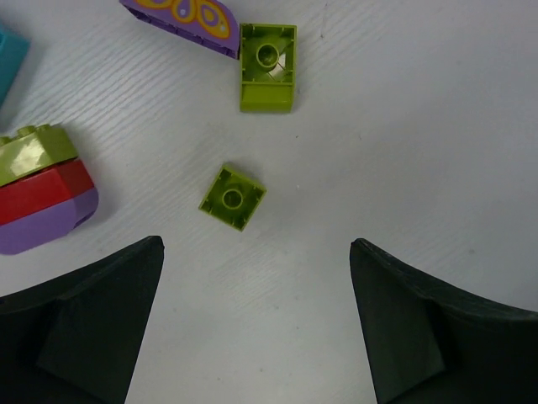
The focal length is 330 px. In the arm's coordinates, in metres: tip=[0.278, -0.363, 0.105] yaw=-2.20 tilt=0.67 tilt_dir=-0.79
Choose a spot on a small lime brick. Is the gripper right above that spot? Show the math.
Small lime brick: pixel (233, 196)
Spot straight below the gripper: (243, 207)
Error right in the picture ~ -0.007 m
Error up in the picture ~ 0.007 m
Picture right, in the arm's axes = (cos(yaw), sin(yaw)) = (cos(-2.20), sin(-2.20)) = (-0.589, -0.808)
Picture up, in the arm's axes = (-sin(yaw), cos(yaw)) = (0.808, -0.589)
Move = error right * picture right + error up * picture up = -0.007 * (-0.589, -0.808) + 0.007 * (0.808, -0.589) = (0.010, 0.002) m
New position = tip + move = (0.278, -0.363) + (0.010, 0.002) = (0.288, -0.361) m
Length of the move = sqrt(0.010**2 + 0.002**2) = 0.010 m
Lined up (within 0.02 m)? 0.010 < 0.02, so yes
